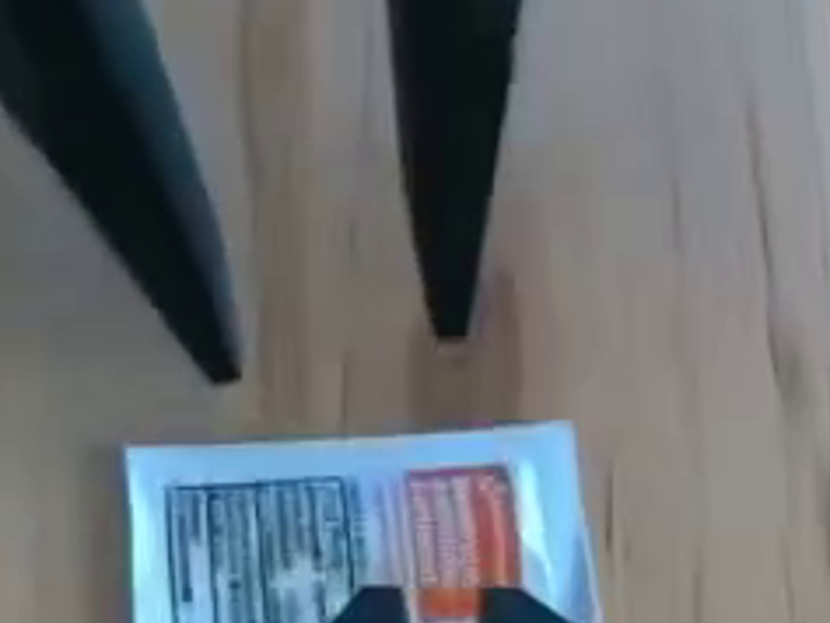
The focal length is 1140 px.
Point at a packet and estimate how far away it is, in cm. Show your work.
Position in the image: (439, 516)
Edge pixels: (135, 571), (586, 543)
Apparent size = sqrt((586 - 135)^2 + (571 - 543)^2) = 452 px
True size: about 6.3 cm
Depth = focal length * true size / apparent size = 1140 * 6.3 / 452 = 15.9 cm
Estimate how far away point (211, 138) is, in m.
0.170
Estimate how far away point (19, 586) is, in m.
0.155
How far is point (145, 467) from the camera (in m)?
0.157
